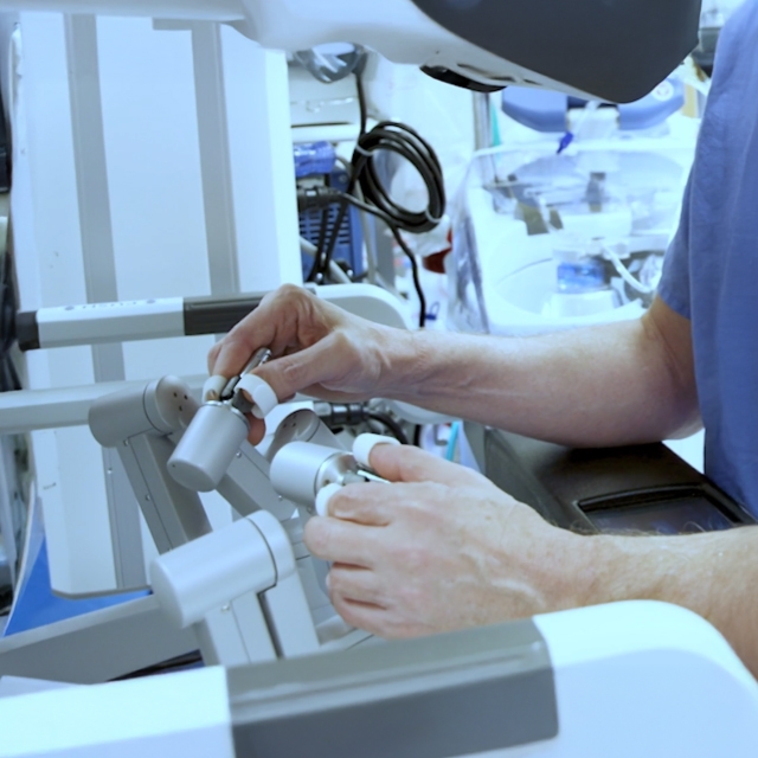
<question>Can I get the width of the white plastic housing at (212, 572)? Report lengths in cm. Leave out the unit.</question>
<answer>4.9</answer>
<question>How far is the white plastic housing at (212, 572) from me, looking through this camera? Report lengths in cm. Leave out the unit.</question>
<answer>99.0</answer>
